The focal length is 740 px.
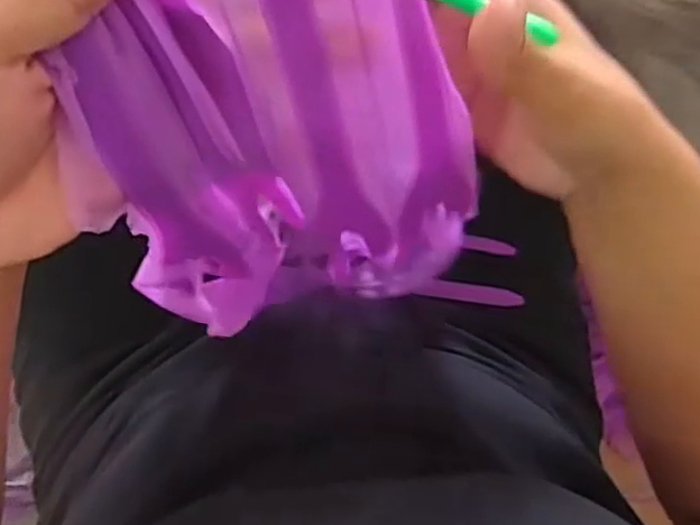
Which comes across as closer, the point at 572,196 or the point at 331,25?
the point at 331,25

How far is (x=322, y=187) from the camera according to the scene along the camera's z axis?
27.8cm

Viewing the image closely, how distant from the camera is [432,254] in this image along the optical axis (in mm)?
431

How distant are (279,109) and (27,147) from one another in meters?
0.08

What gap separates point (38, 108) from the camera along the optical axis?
0.686ft

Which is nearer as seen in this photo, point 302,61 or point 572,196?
point 302,61

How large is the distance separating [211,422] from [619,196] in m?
0.20

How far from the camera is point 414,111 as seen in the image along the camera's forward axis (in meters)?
0.25

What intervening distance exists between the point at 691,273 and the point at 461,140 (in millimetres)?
131

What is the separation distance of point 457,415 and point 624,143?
0.15 m

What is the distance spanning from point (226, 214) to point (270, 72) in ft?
0.22

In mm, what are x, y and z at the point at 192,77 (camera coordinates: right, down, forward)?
(-50, -58, 233)

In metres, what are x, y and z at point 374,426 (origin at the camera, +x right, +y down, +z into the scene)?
(0.010, 0.073, 0.329)

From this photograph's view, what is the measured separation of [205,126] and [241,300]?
0.379 feet

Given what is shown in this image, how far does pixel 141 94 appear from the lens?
23.1 centimetres

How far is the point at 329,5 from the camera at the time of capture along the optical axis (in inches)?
8.77

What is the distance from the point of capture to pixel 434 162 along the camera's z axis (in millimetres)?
279

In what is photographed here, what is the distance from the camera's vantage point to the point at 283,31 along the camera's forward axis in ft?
0.74

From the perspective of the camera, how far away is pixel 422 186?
0.962 ft

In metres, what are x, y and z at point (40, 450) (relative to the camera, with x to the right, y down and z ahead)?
(-0.212, 0.128, 0.507)
